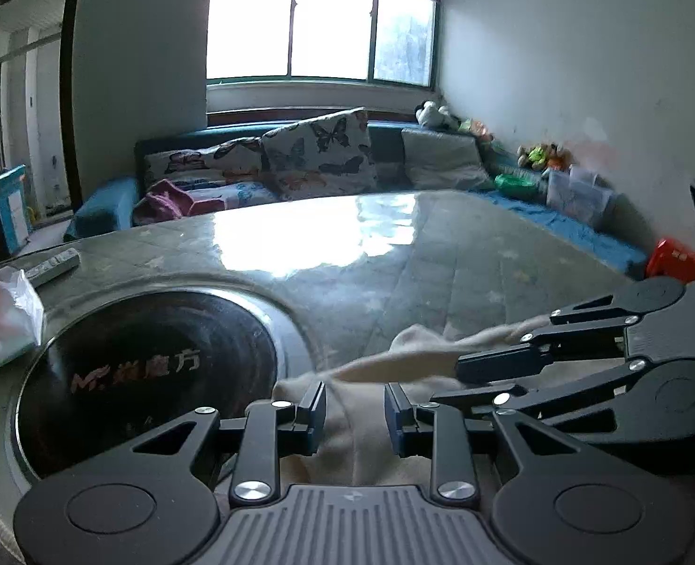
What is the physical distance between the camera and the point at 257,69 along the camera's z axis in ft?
7.40

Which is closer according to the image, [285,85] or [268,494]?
[268,494]

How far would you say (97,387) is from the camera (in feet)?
0.66

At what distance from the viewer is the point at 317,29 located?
226.1 cm

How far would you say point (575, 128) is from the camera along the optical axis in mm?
1758

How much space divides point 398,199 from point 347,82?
2.40 metres

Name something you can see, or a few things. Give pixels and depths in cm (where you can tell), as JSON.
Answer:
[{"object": "glass-topped table", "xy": [447, 267]}, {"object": "dark round hob", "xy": [151, 366], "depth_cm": 22.8}, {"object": "red stool", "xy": [672, 258]}, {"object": "cream garment", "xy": [415, 351], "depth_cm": 21.1}]

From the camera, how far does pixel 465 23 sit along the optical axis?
89.65 inches

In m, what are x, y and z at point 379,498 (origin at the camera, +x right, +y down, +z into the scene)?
(0.006, 0.040, 0.056)

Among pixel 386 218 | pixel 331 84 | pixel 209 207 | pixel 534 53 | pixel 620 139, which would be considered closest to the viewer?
pixel 386 218

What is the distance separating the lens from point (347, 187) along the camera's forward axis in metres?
1.86

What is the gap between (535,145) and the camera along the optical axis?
2093 mm

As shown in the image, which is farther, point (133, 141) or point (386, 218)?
point (133, 141)

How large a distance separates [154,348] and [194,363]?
4.4 cm

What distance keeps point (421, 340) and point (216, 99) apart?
8.263 feet

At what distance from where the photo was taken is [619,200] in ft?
5.22

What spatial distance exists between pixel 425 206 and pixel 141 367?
1.650 feet

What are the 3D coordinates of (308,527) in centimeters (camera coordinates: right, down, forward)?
(-0.7, 4.2, 4.9)
